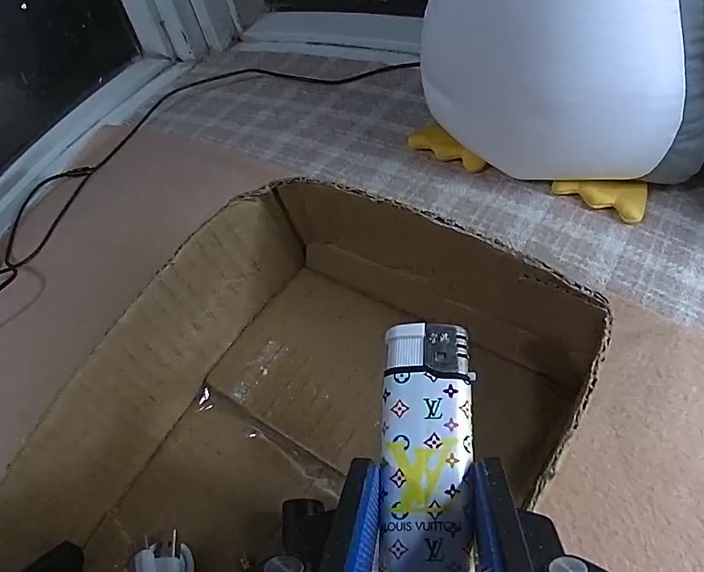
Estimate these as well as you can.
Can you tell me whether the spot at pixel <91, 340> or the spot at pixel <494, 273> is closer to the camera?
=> I'd say the spot at pixel <494, 273>.
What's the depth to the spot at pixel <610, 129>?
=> It's about 21.5cm away.
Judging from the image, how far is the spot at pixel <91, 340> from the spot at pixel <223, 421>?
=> Best guess: 12.6cm.
